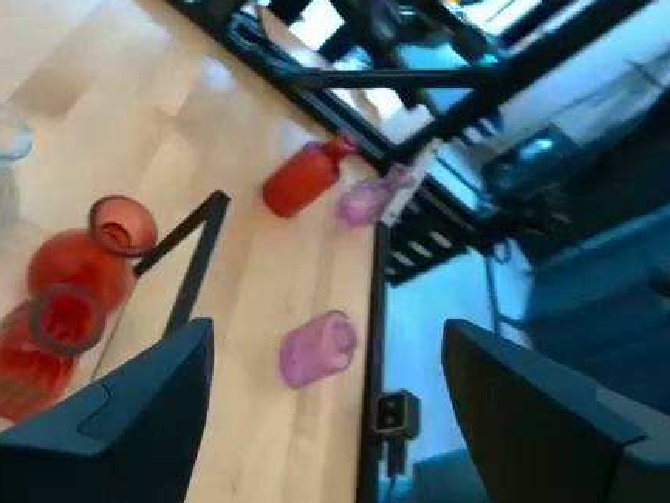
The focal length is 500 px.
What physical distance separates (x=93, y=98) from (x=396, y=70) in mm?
421

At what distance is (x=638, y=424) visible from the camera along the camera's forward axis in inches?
2.64

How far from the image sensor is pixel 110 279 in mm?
300

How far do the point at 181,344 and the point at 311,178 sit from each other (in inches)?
19.84

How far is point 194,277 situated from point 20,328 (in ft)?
0.302

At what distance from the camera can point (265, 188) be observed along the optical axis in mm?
615

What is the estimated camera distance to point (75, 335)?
236 mm

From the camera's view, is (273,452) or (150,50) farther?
(150,50)

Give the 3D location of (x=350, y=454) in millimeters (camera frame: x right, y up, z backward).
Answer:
(15, -214, -533)

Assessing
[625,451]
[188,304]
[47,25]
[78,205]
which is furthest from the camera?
[47,25]

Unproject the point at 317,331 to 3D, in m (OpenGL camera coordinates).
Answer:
(-0.018, -0.079, -0.493)

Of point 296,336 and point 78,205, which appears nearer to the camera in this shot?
point 78,205

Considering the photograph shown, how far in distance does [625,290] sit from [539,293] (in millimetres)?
516

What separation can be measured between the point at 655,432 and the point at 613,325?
287.4cm

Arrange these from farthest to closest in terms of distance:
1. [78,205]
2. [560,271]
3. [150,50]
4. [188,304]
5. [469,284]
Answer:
[560,271], [469,284], [150,50], [78,205], [188,304]

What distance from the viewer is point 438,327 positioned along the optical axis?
232.7 cm

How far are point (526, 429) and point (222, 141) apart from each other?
0.575 metres

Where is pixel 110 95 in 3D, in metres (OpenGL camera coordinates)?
(-0.241, 0.168, -0.513)

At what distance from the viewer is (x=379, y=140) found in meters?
0.852

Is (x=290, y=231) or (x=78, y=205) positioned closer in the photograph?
(x=78, y=205)

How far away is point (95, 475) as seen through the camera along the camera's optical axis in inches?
2.00

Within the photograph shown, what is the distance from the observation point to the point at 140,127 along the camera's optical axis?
0.521 metres

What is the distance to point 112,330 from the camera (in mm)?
358
